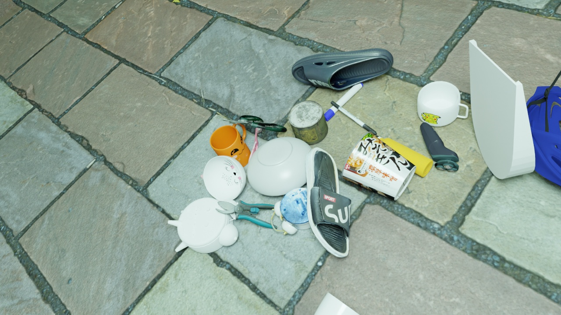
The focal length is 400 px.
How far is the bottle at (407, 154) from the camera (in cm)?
92.0
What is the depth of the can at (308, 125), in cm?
102.7
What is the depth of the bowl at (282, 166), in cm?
97.6
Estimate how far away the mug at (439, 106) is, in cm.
94.1
